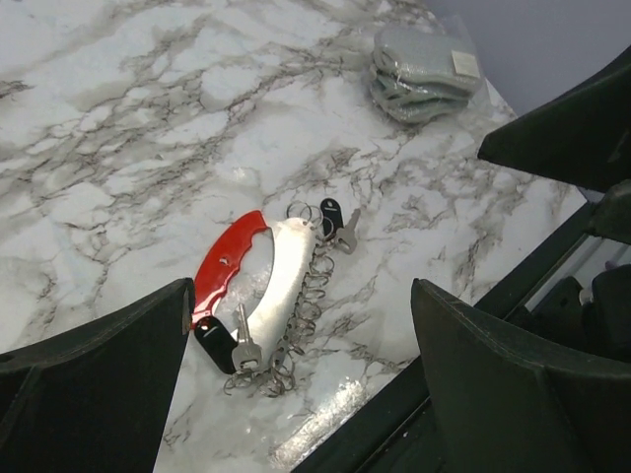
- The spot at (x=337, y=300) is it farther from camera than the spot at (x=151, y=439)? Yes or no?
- Yes.
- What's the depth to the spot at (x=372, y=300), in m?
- ~0.359 m.
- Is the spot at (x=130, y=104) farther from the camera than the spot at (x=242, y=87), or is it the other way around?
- The spot at (x=242, y=87).
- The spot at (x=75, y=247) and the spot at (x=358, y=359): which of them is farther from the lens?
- The spot at (x=358, y=359).
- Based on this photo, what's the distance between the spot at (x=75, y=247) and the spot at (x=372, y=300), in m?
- ~0.248 m.
